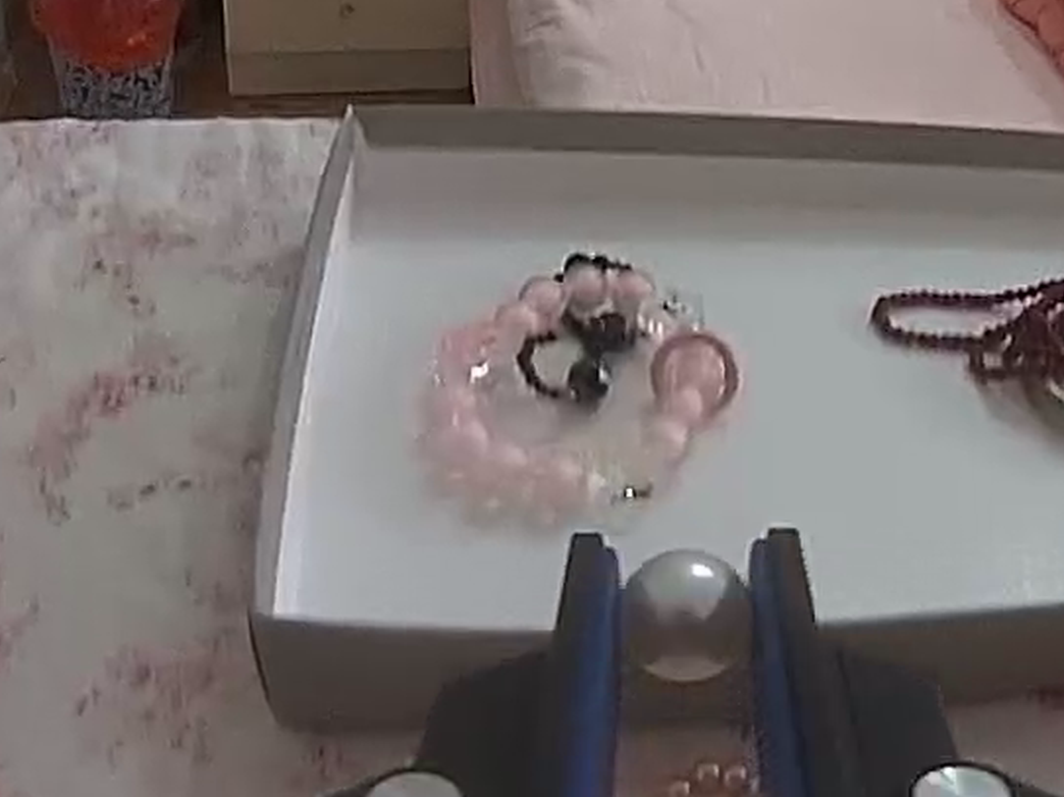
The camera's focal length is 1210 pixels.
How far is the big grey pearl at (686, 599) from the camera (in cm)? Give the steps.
Real size ~ 1.4 cm
Edges: (686, 550), (686, 684)
Size in the image = 684 - 550 = 134 px
Depth = focal length * real size / size in the image = 1210 * 1.4 / 134 = 12.6 cm
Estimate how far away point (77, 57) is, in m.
1.749
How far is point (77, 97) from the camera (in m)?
1.793
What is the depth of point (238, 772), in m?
0.211
